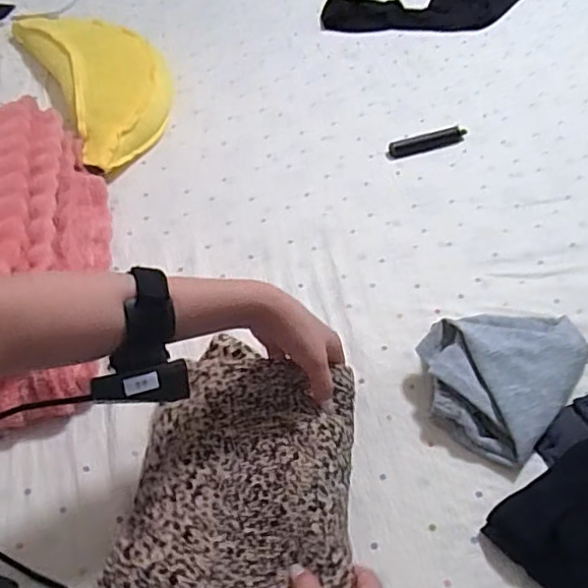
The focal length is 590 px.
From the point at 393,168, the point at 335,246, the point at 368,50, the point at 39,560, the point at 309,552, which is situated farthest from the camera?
the point at 368,50

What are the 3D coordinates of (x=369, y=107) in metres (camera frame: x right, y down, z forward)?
(0.125, -0.307, 0.968)

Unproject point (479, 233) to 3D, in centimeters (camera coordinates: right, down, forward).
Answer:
(24.7, -8.0, 77.2)

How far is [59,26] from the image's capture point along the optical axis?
3.529 feet

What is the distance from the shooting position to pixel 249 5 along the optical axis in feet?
3.953

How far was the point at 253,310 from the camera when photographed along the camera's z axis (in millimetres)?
488

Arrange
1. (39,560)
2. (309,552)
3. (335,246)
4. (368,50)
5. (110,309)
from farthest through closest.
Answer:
(368,50), (335,246), (39,560), (309,552), (110,309)

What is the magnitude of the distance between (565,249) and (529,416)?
0.933 feet

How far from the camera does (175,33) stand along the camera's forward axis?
1.133m

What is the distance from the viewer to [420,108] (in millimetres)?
964

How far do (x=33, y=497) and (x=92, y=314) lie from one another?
243mm

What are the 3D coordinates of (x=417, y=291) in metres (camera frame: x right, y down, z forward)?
(0.149, -0.003, 0.703)

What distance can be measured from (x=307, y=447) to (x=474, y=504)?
16.6 centimetres

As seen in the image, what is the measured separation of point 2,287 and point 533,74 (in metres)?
0.954

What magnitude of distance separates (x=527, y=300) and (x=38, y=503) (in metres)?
0.558

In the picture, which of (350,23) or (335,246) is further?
(350,23)

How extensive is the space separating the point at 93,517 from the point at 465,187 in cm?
62.0

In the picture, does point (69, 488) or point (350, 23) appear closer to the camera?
point (69, 488)

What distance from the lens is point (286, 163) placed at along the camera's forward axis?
0.868 m

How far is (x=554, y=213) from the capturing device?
789 mm

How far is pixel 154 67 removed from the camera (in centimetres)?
92.2

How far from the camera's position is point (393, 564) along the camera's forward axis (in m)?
0.507

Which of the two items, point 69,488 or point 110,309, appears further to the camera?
point 69,488
